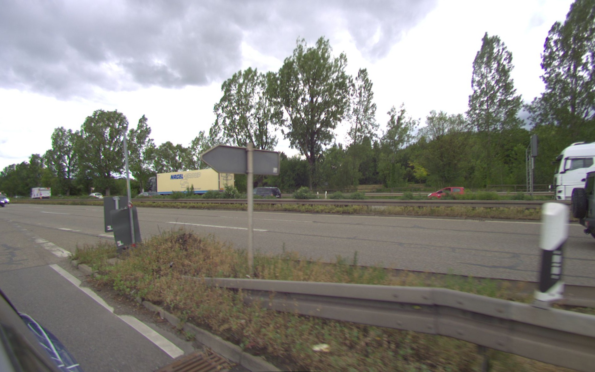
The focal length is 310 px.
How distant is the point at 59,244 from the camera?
909cm

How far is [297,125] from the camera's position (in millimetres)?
43074

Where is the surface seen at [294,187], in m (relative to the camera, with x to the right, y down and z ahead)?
(0.25, 0.41, 52.10)

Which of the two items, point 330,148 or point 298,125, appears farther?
point 330,148

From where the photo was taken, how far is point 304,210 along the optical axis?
59.4 ft

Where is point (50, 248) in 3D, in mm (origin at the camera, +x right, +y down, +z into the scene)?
(-6710, 1704, 8558)

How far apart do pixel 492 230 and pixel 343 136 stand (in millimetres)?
36672

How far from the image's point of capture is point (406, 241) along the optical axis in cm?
839

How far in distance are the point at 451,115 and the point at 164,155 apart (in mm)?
56237

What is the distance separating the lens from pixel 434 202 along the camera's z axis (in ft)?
47.5

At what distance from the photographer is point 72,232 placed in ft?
38.6

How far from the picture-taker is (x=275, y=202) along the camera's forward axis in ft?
66.2

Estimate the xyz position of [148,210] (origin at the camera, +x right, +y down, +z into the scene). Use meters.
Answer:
(-13.11, 2.21, 28.13)

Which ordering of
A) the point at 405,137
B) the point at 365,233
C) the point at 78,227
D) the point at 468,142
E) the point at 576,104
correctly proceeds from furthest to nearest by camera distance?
the point at 405,137 → the point at 468,142 → the point at 576,104 → the point at 78,227 → the point at 365,233

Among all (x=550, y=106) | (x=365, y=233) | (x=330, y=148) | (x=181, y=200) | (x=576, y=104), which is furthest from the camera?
(x=330, y=148)

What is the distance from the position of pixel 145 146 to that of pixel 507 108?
73286 millimetres

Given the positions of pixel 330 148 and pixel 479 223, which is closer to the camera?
pixel 479 223

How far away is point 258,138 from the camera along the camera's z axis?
51.7m

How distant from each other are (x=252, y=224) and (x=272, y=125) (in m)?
43.7

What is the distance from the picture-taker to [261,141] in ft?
185

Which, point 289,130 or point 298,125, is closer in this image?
point 298,125

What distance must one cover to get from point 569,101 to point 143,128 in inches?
3176

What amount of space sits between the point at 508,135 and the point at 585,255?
33.2 metres
